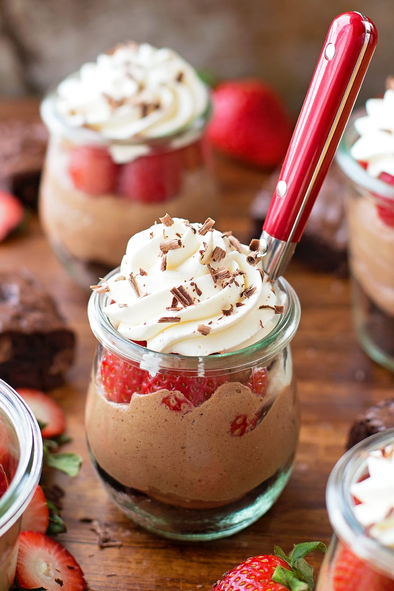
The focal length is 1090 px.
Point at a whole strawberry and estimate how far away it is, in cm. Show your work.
Location: (250, 122)
Opposite edges: (223, 82), (279, 163)
Apparent size = √((279 − 223)² + (163 − 82)²) = 98 px
Real size ≈ 5.2 cm
Depth = focal length × real size ÷ apparent size = 1090 × 5.2 ÷ 98 = 57.8 cm
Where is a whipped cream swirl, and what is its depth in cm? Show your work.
Location: (192, 290)
Opposite edges: (93, 286), (283, 302)
Apparent size = √((283 − 93)² + (302 − 286)²) = 191 px
Real size ≈ 5.7 cm
Depth = focal length × real size ÷ apparent size = 1090 × 5.7 ÷ 191 = 32.5 cm
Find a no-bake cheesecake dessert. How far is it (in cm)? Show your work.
Location: (192, 381)
Opposite edges: (188, 221), (197, 538)
Apparent size = √((197 − 188)² + (538 − 221)²) = 317 px
Real size ≈ 9.6 cm
Depth = focal length × real size ÷ apparent size = 1090 × 9.6 ÷ 317 = 33.0 cm
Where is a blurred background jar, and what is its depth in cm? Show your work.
Location: (122, 155)
Opposite edges: (72, 277), (167, 50)
Apparent size = √((167 − 72)² + (277 − 50)²) = 246 px
Real size ≈ 9.8 cm
Depth = focal length × real size ÷ apparent size = 1090 × 9.8 ÷ 246 = 43.4 cm
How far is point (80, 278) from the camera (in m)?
0.464
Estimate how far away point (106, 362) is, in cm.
33.3
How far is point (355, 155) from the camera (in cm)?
40.2
